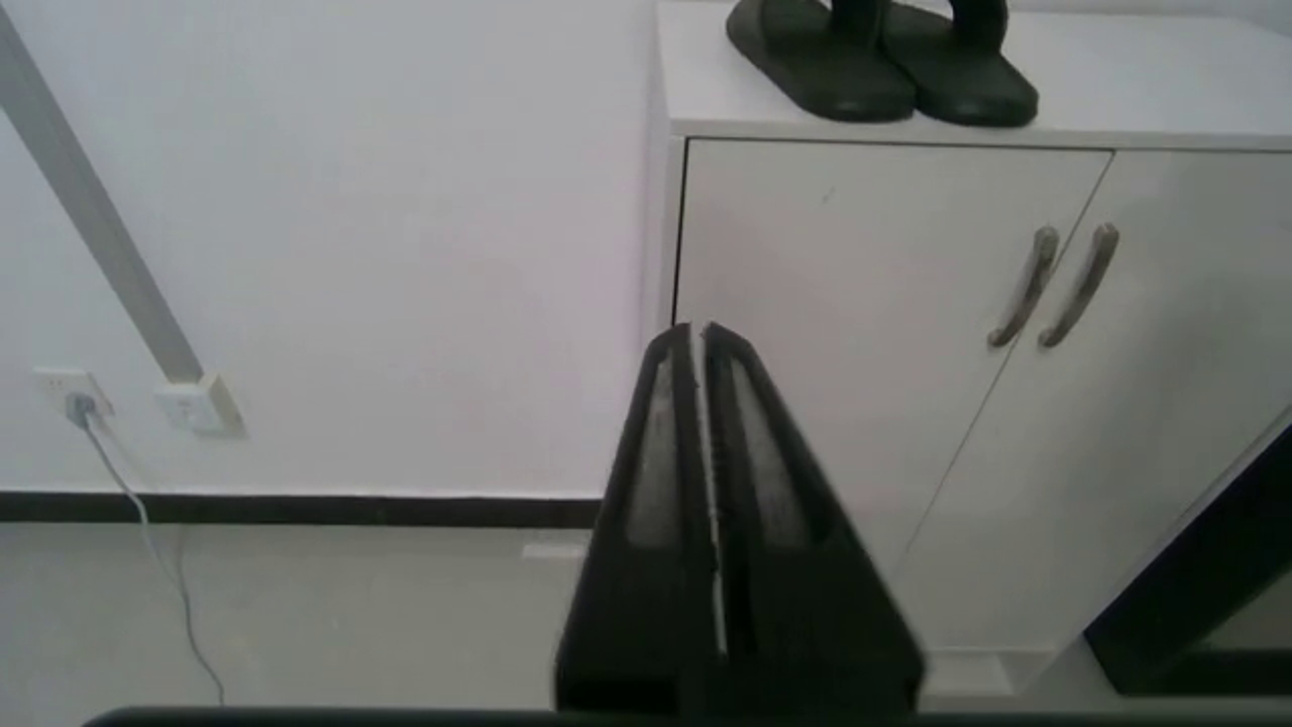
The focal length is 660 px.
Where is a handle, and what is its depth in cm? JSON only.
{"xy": [1046, 235], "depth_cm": 44.5}
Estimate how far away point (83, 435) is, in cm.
95.5
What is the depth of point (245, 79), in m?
0.658
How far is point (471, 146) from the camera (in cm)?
70.8
